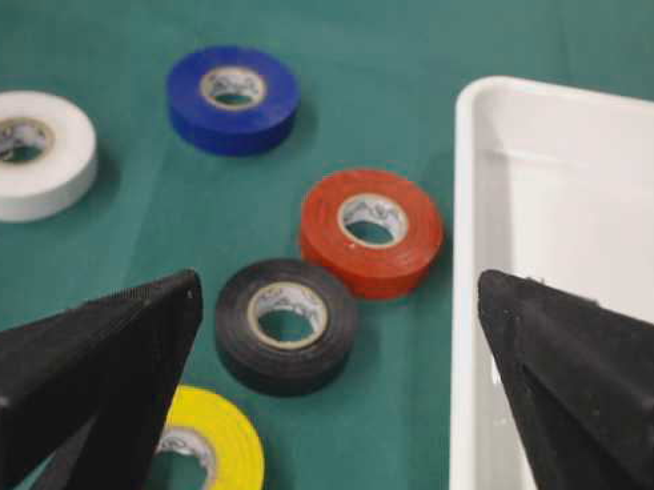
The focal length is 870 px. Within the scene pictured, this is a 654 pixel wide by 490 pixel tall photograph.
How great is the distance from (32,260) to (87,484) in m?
0.31

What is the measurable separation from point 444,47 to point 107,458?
0.47 metres

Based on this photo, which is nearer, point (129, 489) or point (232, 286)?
point (129, 489)

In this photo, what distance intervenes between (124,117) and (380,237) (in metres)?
0.16

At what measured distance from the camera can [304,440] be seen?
37.1 centimetres

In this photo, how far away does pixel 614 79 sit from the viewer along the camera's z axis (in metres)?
0.56

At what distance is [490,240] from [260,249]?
0.401ft

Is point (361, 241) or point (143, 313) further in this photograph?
point (361, 241)

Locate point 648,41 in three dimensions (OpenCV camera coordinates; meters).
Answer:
(0.221, -0.140, 0.590)

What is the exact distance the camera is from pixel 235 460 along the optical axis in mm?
343

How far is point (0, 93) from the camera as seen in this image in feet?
1.57

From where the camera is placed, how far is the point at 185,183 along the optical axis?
456mm

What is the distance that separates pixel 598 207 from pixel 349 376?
0.19 meters

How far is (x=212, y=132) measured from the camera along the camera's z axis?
45.9 cm

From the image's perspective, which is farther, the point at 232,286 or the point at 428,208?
the point at 428,208

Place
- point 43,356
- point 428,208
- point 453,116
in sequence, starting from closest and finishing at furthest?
point 43,356 < point 428,208 < point 453,116

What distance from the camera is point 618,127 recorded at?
480mm

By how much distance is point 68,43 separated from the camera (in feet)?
1.68

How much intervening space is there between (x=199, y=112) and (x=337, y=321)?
14.8cm

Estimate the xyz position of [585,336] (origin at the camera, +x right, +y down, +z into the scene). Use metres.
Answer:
(0.032, 0.011, 0.107)

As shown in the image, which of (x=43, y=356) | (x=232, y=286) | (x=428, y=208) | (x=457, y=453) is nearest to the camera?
(x=43, y=356)

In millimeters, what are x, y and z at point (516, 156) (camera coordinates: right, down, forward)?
(109, -51, 495)

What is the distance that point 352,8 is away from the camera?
0.57 m
